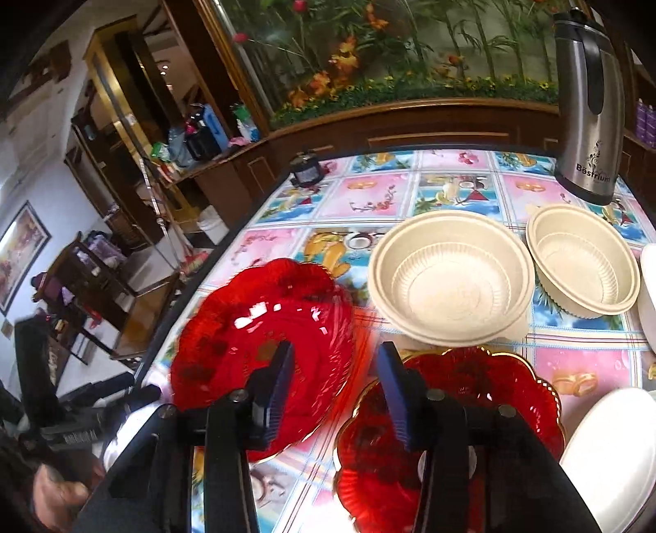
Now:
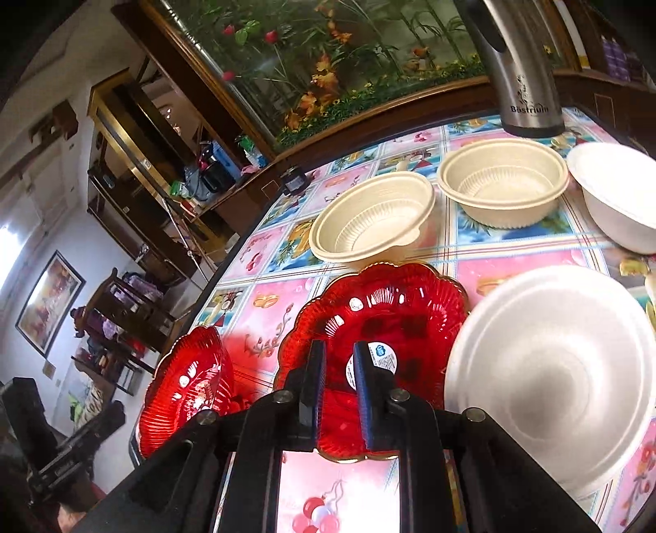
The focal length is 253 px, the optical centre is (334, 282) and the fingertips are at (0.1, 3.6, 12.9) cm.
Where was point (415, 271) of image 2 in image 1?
[511, 365]
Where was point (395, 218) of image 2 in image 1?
[460, 267]
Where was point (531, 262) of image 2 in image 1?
[595, 359]
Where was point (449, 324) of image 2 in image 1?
[543, 428]
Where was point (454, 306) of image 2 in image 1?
[550, 411]
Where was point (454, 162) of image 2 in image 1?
[538, 223]
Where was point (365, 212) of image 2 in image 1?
[424, 250]
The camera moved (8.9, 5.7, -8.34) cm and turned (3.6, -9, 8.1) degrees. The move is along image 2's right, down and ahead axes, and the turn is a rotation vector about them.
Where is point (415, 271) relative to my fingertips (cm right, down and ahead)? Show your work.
Same point in image 1: (511, 365)
Lens distortion: too large to triangulate
Estimated depth ≈ 19.9 cm
Right of the camera = (x - centre x) · depth / focal length = (415 - 334) · 19.9 / 253 = 6.4 cm
Down from the camera = (y - centre y) · depth / focal length = (271 - 282) · 19.9 / 253 = -0.9 cm
From the fingertips = (right, down, depth) - fingertips = (6.4, -0.9, 19.9) - (0.1, 3.6, 12.9) = (6.3, -4.5, 7.0) cm
If I closed now, would that point be between the fingertips? no
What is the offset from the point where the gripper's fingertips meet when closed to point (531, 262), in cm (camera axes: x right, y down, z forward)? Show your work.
Same point in image 1: (595, 359)
Lens distortion: too large to triangulate
Estimated depth ≈ 16.5 cm
Right of the camera ≈ 16.6 cm
Down from the camera ≈ -1.7 cm
From the fingertips = (right, down, depth) - fingertips = (16.6, -1.7, 16.5) - (0.1, 3.6, 12.9) = (16.5, -5.3, 3.6) cm
If I closed now, would that point be between the fingertips? no
